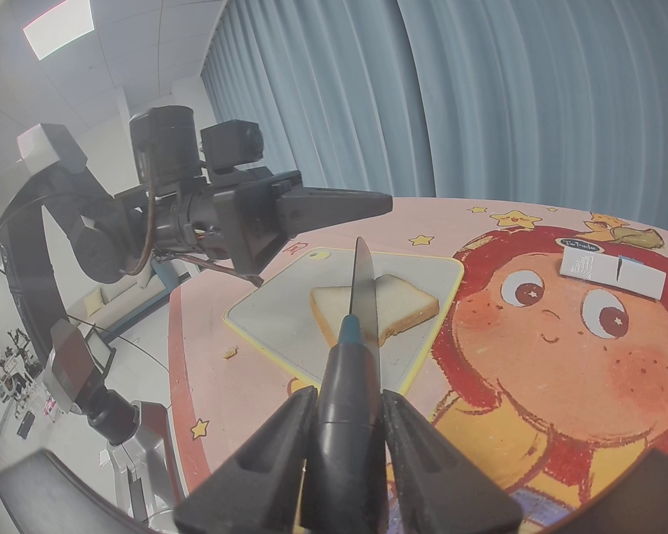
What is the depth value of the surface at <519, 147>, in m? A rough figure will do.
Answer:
0.60 m
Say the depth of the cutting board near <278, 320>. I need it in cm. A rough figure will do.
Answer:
24 cm
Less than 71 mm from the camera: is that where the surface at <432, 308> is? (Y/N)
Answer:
N
